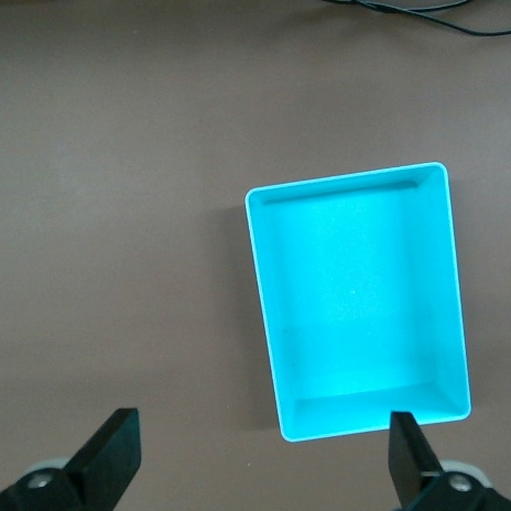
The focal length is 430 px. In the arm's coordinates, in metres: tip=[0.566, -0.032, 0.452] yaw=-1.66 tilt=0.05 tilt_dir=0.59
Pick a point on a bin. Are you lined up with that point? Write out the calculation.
Bin: at (261, 286)
Spot straight below the gripper: (295, 282)
Offset right in the image ≈ -0.039 m
Offset up in the image ≈ 0.007 m
Image right, in the arm's axes = (cos(yaw), sin(yaw)) = (cos(-1.66), sin(-1.66)) = (-0.089, -0.996)
Image up, in the arm's axes = (-sin(yaw), cos(yaw)) = (0.996, -0.089)
Move = offset right × image right + offset up × image up = -0.039 × (-0.089, -0.996) + 0.007 × (0.996, -0.089) = (0.010, 0.038) m
Target = tip + move = (0.566, -0.032) + (0.010, 0.038) = (0.576, 0.006) m
Distance to move = √(0.010² + 0.038²) = 0.039 m
Lined up (within 0.02 m)? 0.039 ≥ 0.02, so no
